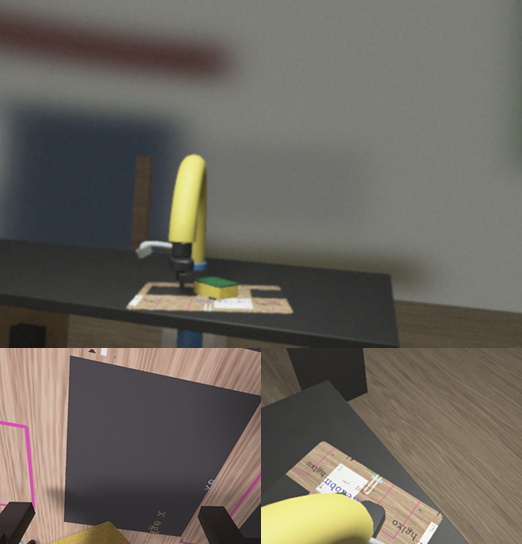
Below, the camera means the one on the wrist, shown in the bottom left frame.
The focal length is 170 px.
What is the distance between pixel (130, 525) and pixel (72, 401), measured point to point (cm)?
11.8 centimetres
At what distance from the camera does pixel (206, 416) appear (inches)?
4.0 inches
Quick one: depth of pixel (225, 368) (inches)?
3.5 inches
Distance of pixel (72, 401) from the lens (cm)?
9.3 centimetres
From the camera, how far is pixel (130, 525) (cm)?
15.0 centimetres
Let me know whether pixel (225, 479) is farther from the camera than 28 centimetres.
no
